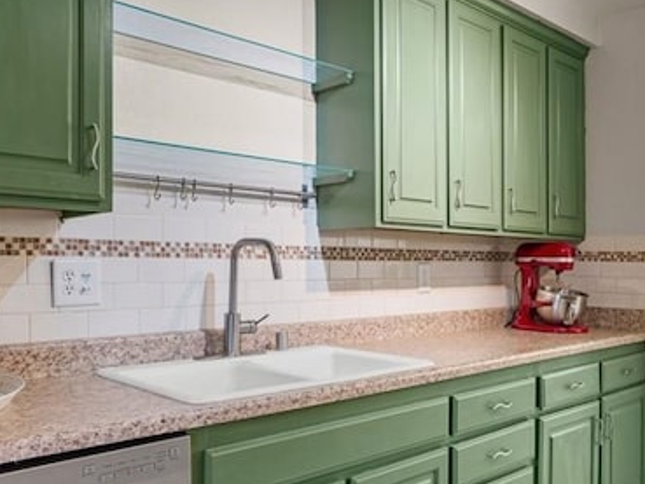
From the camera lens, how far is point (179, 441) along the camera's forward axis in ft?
4.20

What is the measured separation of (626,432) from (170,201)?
217cm

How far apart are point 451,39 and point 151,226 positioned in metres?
1.36

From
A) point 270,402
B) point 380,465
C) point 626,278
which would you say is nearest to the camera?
point 270,402

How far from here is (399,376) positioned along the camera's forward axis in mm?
1680

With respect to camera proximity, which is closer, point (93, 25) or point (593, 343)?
point (93, 25)

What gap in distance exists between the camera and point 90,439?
1.16 m

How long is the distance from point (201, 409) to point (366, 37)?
1430 millimetres

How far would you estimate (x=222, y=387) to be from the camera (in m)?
1.92

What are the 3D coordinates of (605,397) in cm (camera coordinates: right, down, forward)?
(119, 66, 253)

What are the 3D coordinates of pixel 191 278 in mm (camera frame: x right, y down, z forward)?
(-408, 118, 1979)

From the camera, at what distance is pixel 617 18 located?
3.00m

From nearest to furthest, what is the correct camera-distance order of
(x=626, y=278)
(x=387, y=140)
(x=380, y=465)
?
1. (x=380, y=465)
2. (x=387, y=140)
3. (x=626, y=278)

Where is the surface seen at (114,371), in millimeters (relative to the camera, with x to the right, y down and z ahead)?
(-565, 355, 1721)

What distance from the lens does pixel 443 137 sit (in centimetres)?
240

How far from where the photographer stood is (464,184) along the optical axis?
2476 millimetres

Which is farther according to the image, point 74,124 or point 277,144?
point 277,144

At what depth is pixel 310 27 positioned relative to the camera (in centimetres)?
237

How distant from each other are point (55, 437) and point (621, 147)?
277 centimetres

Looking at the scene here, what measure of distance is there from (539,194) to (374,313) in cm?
98

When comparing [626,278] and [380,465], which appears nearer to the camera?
[380,465]

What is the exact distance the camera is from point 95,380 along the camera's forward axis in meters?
1.65

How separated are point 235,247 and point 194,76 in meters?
0.56
